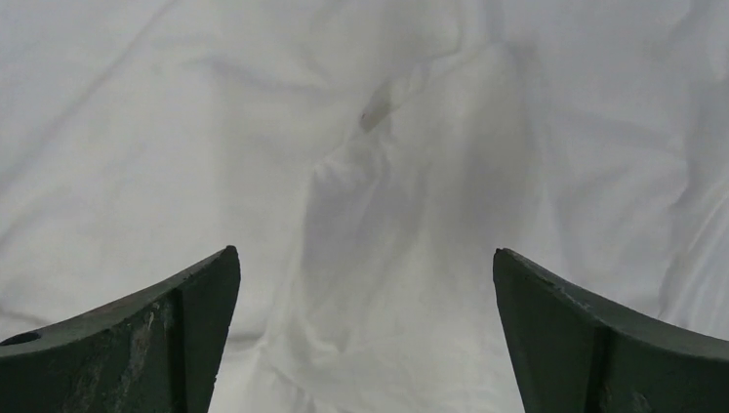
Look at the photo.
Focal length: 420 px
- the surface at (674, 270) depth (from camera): 0.186 m
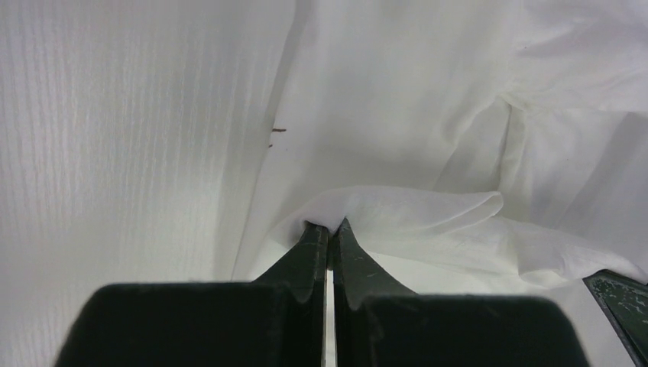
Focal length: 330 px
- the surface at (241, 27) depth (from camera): 0.152 m
